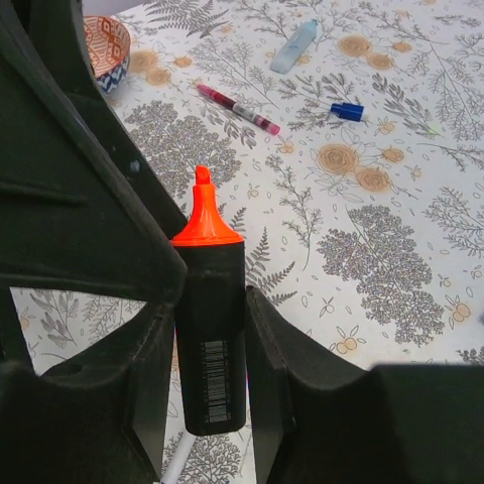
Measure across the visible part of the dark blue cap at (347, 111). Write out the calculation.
Physical size ≈ 3.2 cm
Endpoints: (331, 108), (362, 114)
Size in the image = √((362 - 331)² + (114 - 108)²) = 32 px
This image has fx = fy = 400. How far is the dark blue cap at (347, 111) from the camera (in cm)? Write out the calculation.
Depth = focal length · physical size / size in the image = 400 · 3.2 / 32 = 40.0 cm
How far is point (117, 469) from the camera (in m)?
0.065
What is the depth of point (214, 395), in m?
0.145
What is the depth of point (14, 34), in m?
0.082
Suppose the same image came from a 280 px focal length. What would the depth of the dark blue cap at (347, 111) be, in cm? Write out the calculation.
Depth = focal length · physical size / size in the image = 280 · 3.2 / 32 = 28.0 cm
